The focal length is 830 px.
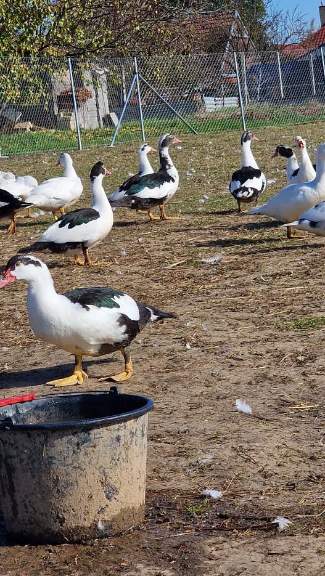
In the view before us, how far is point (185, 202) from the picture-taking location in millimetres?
12226

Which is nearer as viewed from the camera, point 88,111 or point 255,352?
point 255,352

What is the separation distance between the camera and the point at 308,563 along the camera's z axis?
121 inches

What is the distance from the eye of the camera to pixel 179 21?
3131 cm

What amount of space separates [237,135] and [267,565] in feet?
64.9

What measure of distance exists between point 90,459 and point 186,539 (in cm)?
50

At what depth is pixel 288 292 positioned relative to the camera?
6981mm

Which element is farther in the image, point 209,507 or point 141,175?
point 141,175

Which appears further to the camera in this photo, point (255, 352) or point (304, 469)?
point (255, 352)

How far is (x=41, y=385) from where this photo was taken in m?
5.34

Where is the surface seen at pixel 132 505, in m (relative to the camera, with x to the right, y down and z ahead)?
(-0.12, 0.91, 3.48)

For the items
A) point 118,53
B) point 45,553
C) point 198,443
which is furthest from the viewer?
point 118,53

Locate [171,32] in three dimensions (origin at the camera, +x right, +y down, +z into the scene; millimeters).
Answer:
(319, -9474, 30574)

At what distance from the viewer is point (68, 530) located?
341 centimetres

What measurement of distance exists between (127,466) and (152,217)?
7.73 m

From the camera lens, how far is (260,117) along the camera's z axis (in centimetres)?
2575

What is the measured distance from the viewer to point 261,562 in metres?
3.11

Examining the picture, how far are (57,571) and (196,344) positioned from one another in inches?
112

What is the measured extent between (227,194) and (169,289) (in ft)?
16.8

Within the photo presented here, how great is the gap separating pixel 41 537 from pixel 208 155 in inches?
573

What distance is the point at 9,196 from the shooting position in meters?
10.4

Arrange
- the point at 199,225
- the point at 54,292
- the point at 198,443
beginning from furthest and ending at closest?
the point at 199,225 → the point at 54,292 → the point at 198,443

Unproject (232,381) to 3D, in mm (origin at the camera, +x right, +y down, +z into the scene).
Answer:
(431, 570, 5094)
